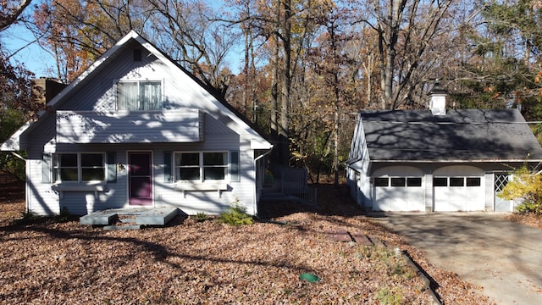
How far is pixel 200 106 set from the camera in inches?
519

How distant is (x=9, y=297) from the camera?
6.68 metres

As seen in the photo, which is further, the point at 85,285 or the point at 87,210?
the point at 87,210

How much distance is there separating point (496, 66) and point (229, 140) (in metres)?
18.5

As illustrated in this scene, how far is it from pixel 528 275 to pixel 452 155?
28.9 feet

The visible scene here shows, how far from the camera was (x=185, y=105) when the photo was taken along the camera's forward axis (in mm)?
13188

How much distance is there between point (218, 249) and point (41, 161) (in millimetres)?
8404

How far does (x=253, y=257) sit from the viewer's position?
9000 millimetres

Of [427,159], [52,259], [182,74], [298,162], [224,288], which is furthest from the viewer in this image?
[298,162]

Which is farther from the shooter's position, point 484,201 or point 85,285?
point 484,201

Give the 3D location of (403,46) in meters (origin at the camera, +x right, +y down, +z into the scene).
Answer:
(8.88, -7.12, 23.80)

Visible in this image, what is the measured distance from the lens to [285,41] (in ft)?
72.3

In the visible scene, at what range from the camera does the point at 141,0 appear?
23641mm

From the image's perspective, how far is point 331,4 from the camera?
22.5 meters

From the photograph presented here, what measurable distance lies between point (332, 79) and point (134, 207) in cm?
1575

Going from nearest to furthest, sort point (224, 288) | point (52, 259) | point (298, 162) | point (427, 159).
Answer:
1. point (224, 288)
2. point (52, 259)
3. point (427, 159)
4. point (298, 162)

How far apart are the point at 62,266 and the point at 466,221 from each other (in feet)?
49.1

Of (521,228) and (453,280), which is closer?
(453,280)

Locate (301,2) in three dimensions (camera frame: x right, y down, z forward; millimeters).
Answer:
(2292, -11083, 26328)

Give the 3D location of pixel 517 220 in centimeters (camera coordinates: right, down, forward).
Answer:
(1070, 296, 1544)

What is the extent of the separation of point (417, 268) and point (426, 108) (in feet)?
69.9

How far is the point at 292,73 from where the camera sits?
92.8ft

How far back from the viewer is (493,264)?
31.8ft
